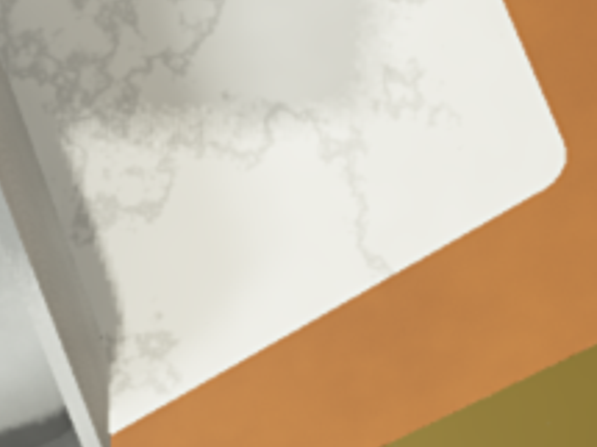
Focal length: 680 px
- front-most of point (x=581, y=312), point (x=231, y=137): point (x=231, y=137)
- point (x=131, y=434) camera distance (centimeters): 26
- point (x=84, y=240) camera range (centimeters): 24
